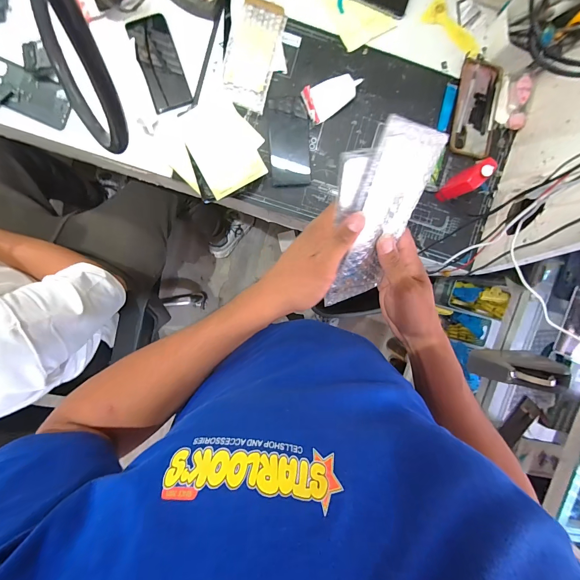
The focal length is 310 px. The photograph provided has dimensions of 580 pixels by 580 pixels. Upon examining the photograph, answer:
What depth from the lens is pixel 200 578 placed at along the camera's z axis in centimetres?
12.4

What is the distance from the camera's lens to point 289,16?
551 millimetres

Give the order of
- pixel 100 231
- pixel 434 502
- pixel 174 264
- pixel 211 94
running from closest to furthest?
pixel 434 502 → pixel 211 94 → pixel 100 231 → pixel 174 264

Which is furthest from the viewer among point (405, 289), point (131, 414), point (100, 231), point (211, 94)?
point (100, 231)

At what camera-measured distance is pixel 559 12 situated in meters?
0.455

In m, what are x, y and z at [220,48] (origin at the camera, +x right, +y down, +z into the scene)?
(-0.122, -0.424, 0.554)

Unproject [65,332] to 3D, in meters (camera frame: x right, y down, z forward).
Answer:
(-0.342, 0.065, 0.472)

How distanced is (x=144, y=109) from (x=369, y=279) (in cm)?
48.8

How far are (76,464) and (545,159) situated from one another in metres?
0.710

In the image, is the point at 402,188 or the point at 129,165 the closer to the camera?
the point at 402,188

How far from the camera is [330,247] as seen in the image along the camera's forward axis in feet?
0.982

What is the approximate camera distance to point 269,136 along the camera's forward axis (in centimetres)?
56.7

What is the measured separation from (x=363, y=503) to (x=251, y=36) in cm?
67.5

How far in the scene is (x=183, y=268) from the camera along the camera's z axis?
1.334 metres

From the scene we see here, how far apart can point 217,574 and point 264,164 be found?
1.844 feet

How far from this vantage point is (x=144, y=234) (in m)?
0.791

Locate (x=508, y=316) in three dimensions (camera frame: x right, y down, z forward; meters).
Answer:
(0.570, 0.070, 0.811)

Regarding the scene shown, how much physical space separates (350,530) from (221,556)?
58 millimetres

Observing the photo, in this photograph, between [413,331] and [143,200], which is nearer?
[413,331]

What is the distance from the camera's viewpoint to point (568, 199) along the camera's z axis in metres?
0.435

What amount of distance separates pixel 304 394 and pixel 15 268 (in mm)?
630

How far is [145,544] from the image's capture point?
0.134 meters
